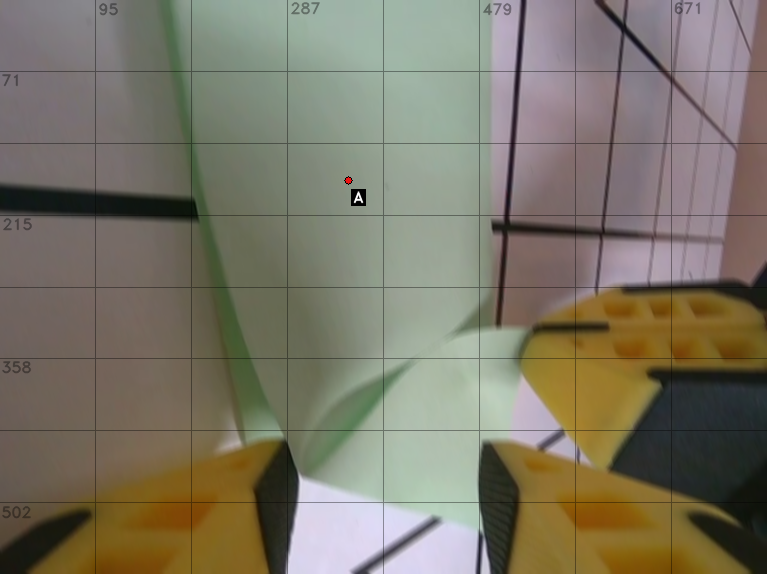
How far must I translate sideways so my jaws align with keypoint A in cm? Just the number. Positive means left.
1.0
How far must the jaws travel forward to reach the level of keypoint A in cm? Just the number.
4.4
